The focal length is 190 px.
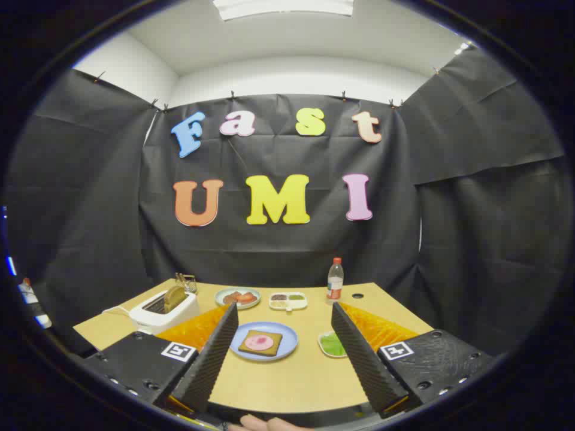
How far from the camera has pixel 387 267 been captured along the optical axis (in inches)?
40.45

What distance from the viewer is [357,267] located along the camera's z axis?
1059 millimetres

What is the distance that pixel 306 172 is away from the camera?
1.075 meters

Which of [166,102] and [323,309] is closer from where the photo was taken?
[323,309]

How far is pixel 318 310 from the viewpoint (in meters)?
0.653

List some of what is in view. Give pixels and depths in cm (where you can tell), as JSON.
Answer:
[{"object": "divided white dish", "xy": [288, 300], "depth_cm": 72.7}, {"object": "small tray", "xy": [323, 346], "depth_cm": 40.0}, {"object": "wooden table", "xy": [286, 383]}, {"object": "red-capped bottle", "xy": [335, 279], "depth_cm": 68.9}, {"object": "round blue plate", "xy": [286, 348], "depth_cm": 39.6}, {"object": "white toaster", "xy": [166, 312], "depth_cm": 31.4}]

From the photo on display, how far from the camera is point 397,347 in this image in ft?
0.191

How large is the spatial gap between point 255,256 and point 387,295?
716 millimetres

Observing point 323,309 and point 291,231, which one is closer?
point 323,309

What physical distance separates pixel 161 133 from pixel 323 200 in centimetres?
123.5

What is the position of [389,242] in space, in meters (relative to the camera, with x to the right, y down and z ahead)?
(0.610, 0.181, 1.036)

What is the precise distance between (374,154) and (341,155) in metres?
0.218

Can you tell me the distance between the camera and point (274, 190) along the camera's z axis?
1.070 meters

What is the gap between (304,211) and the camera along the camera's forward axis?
3.491ft

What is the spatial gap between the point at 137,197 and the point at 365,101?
171.3 cm

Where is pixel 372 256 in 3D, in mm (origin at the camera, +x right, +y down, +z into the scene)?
(511, 280, 1052)

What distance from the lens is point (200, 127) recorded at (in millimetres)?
1059
